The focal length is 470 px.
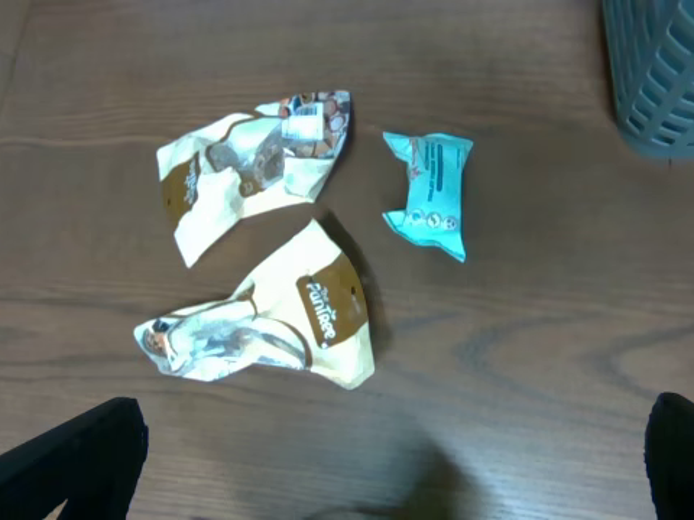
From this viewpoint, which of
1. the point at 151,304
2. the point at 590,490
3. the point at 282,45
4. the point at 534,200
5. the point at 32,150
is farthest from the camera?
the point at 32,150

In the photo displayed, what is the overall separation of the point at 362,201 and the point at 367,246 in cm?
4.7

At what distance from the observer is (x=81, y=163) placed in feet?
1.842

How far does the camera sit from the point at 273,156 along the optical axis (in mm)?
454

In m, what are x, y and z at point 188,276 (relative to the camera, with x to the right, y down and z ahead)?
(-0.163, 0.017, 0.492)

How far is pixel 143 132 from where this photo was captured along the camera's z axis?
55.2 centimetres

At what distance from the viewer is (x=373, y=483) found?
1.321 feet

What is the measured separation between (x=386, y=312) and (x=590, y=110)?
10.81 inches

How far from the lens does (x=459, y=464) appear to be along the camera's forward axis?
390 millimetres

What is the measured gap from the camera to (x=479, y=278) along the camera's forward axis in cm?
42.4

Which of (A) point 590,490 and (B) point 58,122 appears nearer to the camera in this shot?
(A) point 590,490

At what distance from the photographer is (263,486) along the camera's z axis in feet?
1.389

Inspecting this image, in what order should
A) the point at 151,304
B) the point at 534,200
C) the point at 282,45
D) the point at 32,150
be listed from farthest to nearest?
the point at 32,150 > the point at 282,45 > the point at 151,304 > the point at 534,200

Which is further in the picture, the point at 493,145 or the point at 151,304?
the point at 151,304

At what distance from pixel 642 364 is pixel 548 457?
0.109 metres

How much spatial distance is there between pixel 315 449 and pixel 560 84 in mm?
418

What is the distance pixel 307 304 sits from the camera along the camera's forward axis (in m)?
0.427

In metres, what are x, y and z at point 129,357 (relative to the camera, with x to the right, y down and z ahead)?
(-0.221, 0.099, 0.485)

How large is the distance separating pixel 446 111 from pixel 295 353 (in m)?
0.279

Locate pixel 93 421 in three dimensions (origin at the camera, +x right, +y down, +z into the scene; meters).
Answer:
(-0.048, 0.030, 0.090)

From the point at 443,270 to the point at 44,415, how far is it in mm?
432

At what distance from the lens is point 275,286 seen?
43.8 centimetres

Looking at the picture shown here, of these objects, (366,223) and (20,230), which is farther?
(20,230)
